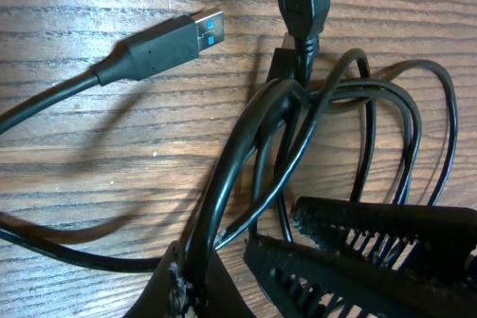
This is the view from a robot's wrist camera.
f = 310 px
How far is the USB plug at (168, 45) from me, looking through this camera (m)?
It's 0.102 meters away.
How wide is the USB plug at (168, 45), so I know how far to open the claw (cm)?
Best guess: 1.4 centimeters.
